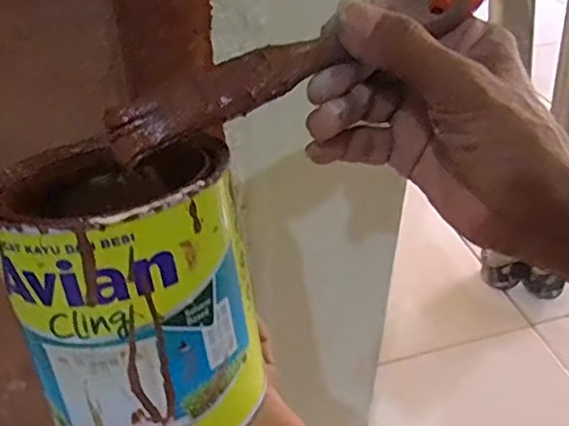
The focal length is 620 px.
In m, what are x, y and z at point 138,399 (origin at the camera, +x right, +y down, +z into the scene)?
(-0.059, 0.075, 0.251)

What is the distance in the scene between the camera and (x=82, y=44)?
15.93 inches

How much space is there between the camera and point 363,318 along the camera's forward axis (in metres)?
0.524

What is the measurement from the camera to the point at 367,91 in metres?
0.279

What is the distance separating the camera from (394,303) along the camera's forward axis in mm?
828

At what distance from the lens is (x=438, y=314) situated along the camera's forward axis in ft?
2.677

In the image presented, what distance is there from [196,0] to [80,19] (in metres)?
0.117

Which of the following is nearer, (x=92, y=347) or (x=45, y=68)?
(x=92, y=347)

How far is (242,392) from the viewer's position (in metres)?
0.292

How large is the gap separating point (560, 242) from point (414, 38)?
107mm

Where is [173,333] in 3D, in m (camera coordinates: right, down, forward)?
(-0.044, 0.048, 0.245)

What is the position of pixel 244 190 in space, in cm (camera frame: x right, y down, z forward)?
(-2.6, -1.5, 39.9)

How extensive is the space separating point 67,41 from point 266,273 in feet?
0.676

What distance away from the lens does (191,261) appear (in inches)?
9.43

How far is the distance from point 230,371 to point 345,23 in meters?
0.156

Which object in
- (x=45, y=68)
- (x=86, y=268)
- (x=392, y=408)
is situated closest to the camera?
(x=86, y=268)

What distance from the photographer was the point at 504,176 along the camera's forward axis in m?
0.252

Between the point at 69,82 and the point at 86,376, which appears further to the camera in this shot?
the point at 69,82

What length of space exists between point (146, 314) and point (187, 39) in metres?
0.158

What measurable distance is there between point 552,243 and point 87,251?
19.0cm

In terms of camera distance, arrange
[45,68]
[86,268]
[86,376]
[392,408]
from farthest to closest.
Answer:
1. [392,408]
2. [45,68]
3. [86,376]
4. [86,268]

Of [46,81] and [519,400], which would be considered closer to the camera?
[46,81]

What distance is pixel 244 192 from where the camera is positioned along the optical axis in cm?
40.1
